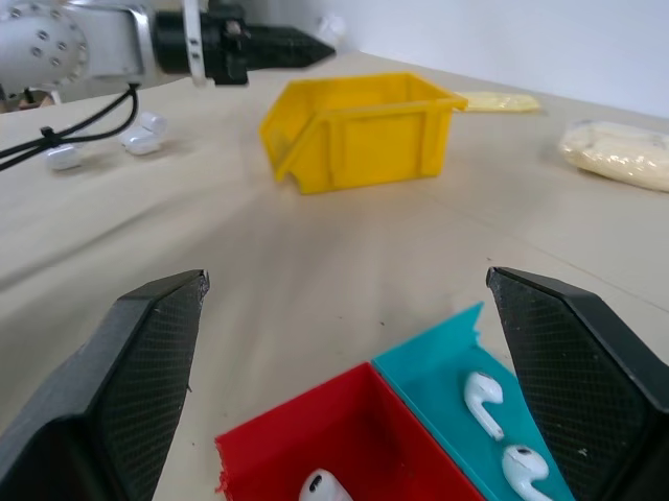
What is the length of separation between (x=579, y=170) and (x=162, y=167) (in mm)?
429

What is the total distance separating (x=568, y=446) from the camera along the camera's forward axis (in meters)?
0.07

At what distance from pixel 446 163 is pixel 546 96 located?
32.5 centimetres

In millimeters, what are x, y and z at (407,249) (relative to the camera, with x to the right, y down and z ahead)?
(60, 0, 314)

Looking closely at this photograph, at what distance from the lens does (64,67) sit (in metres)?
0.27

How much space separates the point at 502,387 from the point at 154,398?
185mm

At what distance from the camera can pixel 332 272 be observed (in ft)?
0.96

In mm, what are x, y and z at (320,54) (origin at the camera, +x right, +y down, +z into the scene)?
(-6, -156, 326)

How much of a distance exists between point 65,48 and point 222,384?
0.24 m

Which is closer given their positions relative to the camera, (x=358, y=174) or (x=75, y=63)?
(x=75, y=63)

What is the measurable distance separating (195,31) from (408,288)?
237mm

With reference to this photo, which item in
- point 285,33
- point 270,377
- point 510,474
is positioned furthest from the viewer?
point 285,33

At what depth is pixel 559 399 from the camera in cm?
7.3

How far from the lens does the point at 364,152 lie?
1.227 ft

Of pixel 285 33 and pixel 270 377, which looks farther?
pixel 285 33

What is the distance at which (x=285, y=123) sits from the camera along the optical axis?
43.7 cm

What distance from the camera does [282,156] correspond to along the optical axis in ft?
1.21

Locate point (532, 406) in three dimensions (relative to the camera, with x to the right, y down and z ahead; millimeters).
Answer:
(41, 31, 82)

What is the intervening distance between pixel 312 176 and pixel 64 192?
0.24 m

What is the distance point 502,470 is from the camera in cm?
17.6

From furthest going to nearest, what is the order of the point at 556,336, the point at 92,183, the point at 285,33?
the point at 92,183
the point at 285,33
the point at 556,336

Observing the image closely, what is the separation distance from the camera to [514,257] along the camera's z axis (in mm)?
303

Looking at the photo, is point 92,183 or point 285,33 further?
point 92,183
